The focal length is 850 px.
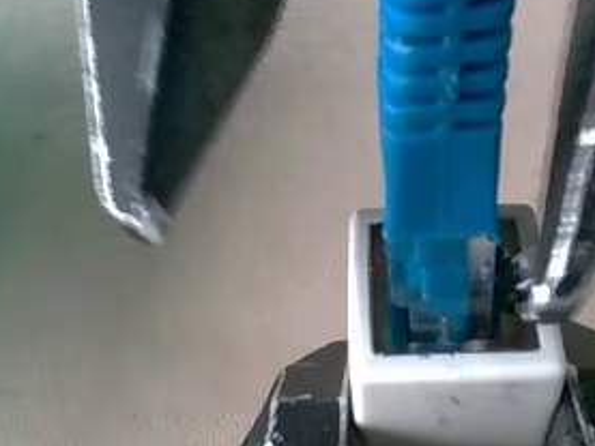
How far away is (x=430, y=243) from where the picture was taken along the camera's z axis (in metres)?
0.07

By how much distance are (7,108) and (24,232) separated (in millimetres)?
34

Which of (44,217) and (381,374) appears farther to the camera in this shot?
(44,217)

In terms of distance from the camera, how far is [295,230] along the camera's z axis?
0.13 meters

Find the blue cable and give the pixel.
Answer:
[437, 54]

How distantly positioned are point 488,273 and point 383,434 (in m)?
0.02

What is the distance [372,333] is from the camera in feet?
0.25

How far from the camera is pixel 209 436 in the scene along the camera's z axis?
0.329 ft

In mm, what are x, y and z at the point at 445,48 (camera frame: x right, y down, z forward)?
(11, -13, 63)

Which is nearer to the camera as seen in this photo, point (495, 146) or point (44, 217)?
point (495, 146)

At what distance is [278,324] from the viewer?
113 mm

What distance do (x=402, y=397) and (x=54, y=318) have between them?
0.203 ft

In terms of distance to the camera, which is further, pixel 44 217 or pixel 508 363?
pixel 44 217

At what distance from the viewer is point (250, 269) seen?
0.12 meters

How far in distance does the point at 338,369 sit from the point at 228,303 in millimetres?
37

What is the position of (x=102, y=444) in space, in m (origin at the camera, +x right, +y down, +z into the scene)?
(-0.023, 0.027, 0.101)

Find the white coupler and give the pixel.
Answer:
(454, 421)

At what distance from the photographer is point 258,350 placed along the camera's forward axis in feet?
0.36

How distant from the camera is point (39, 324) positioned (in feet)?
0.38
